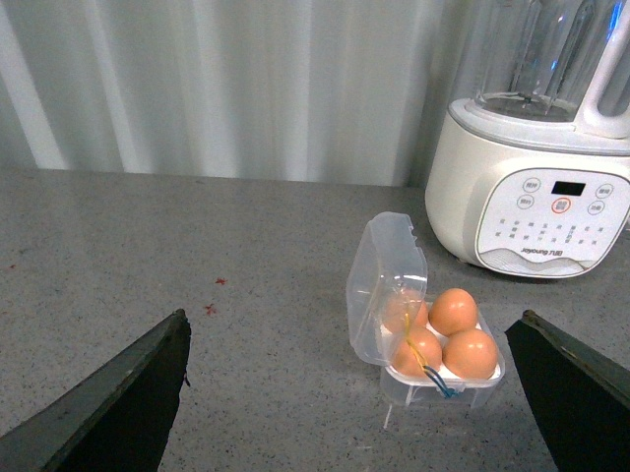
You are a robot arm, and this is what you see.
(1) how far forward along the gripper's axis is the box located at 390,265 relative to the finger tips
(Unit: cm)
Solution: 14.1
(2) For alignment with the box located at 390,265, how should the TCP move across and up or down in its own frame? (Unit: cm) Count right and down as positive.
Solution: (4.2, 7.6)
